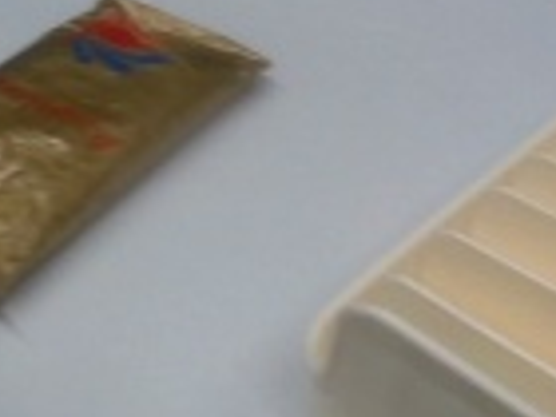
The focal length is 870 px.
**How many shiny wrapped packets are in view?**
There is one shiny wrapped packet in view.

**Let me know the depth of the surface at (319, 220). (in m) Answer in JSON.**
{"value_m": 0.338}

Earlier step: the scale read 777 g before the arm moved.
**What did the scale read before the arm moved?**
777 g

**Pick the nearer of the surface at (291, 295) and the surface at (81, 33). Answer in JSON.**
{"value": "surface at (291, 295)"}

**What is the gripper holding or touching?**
Nothing that can be seen

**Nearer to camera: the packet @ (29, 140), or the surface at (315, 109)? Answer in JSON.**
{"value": "packet @ (29, 140)"}

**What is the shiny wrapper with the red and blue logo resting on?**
It is resting on a pale blue-grey surface.

